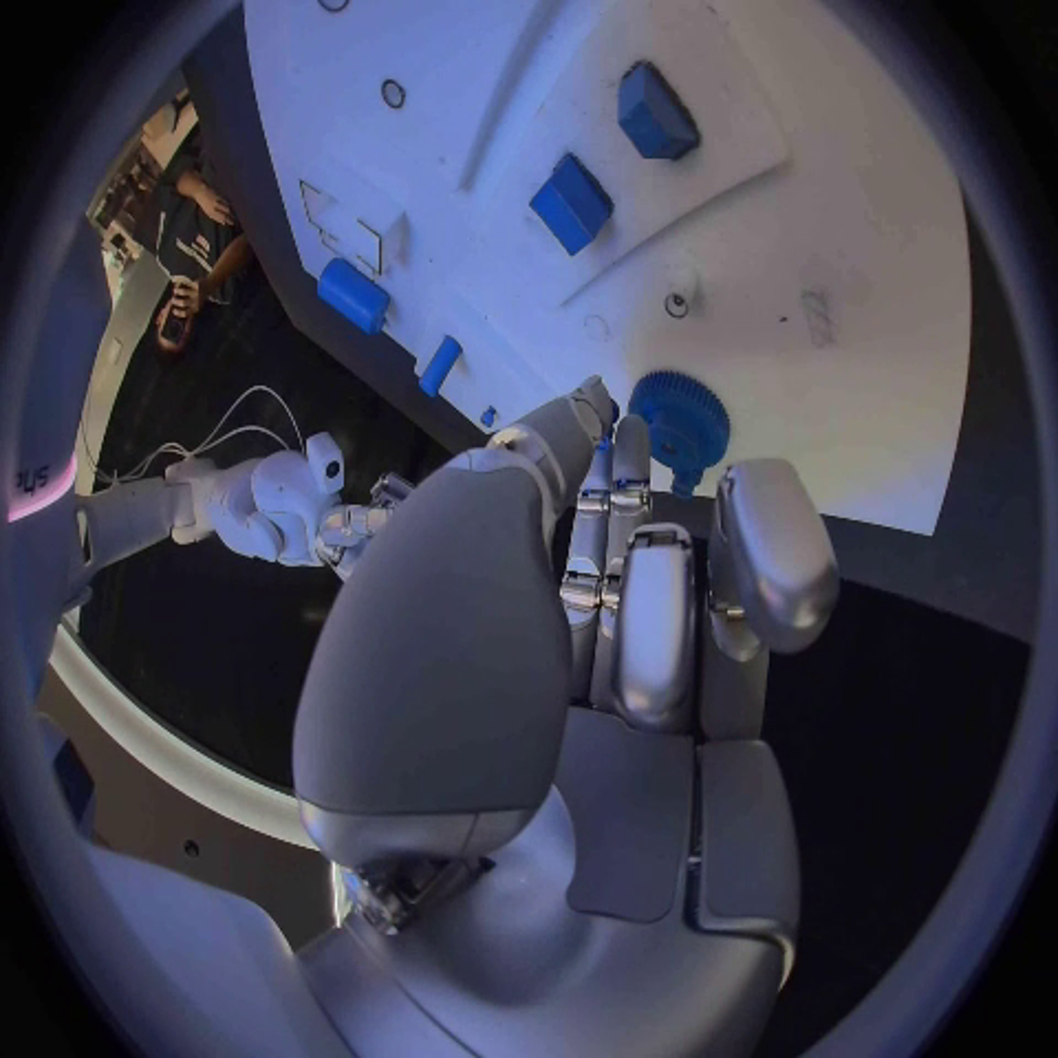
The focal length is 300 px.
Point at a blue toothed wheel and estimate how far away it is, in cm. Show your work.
Position in the image: (671, 422)
Edge pixels: (652, 374), (709, 465)
Apparent span = √((709 - 652)² + (465 - 374)²) = 107 px
True span ≈ 5.3 cm
Depth = focal length · true span / apparent span = 300 · 5.3 / 107 = 14.9 cm
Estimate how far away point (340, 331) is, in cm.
40.0
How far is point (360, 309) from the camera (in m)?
0.199
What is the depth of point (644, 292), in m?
0.109
